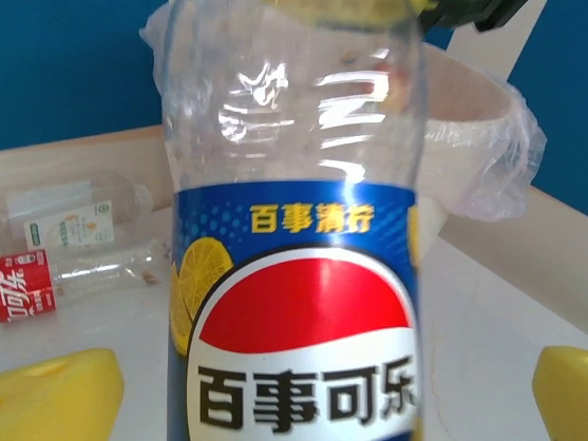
Query: If they were matching objects, which would take up fewer pixels in this wrist-camera shot, the pale-labelled bottle at (x=67, y=215) or the blue-labelled bottle at (x=299, y=310)?
Result: the pale-labelled bottle
Query: Should a gripper that must stay clear of the blue-labelled bottle at (x=299, y=310) avoid moving left from the red-labelled bottle at (x=24, y=283), as seen by the camera?
Result: no
Query: Which side of the blue-labelled bottle at (x=299, y=310) would I tap, right or left as seen in the image, to move it farther from the pale-labelled bottle at (x=67, y=215)?
Result: left
Query: A robot ignoring depth compares the image sizes of the pale-labelled bottle at (x=67, y=215) and the blue-labelled bottle at (x=299, y=310). Would it underestimate or overestimate the true size of the blue-labelled bottle at (x=299, y=310) relative to the pale-labelled bottle at (x=67, y=215)?
Result: overestimate
